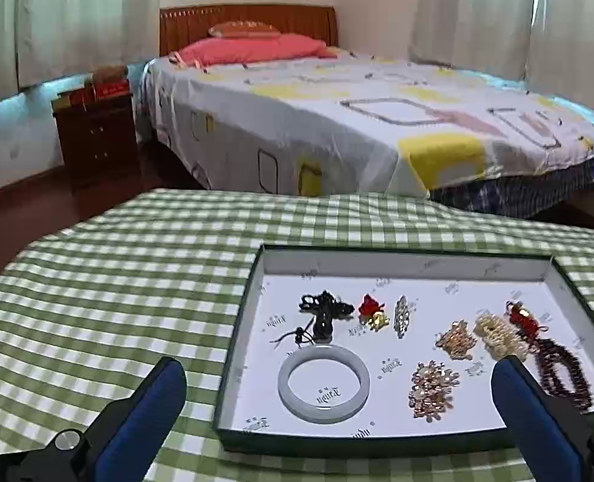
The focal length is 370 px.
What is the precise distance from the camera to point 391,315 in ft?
1.09

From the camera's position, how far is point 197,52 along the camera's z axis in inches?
73.74

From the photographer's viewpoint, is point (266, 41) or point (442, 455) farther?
point (266, 41)

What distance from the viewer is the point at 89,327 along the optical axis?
0.32 meters

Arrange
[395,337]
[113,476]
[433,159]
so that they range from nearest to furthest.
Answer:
[113,476] < [395,337] < [433,159]

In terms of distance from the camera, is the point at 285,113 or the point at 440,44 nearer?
the point at 285,113

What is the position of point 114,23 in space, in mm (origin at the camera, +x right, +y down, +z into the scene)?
(-1128, -1294, 1754)

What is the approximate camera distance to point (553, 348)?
10.53 inches

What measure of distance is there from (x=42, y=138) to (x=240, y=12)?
5.001ft

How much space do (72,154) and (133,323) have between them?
187.1 cm

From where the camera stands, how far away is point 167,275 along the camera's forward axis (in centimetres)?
39.3

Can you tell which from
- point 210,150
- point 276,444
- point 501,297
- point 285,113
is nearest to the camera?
point 276,444

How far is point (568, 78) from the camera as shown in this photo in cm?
125.0

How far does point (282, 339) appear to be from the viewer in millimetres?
313

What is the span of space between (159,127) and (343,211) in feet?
5.22

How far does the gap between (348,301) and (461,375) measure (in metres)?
0.13

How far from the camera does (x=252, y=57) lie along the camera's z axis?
1865 millimetres

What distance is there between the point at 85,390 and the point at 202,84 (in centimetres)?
122.1

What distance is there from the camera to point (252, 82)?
1123mm

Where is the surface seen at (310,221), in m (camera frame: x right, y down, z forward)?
(0.017, -0.025, 0.480)

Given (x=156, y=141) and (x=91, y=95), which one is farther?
(x=156, y=141)

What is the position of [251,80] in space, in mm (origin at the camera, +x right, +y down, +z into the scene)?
(-163, -545, 1184)

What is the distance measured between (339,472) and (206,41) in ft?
7.43
